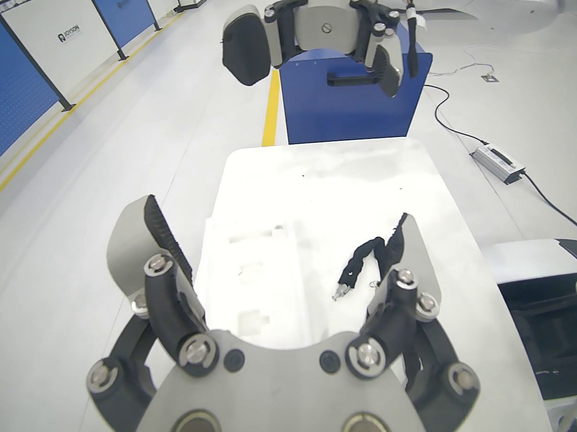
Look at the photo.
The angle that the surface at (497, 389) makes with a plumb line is 90°.
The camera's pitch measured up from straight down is 35°.
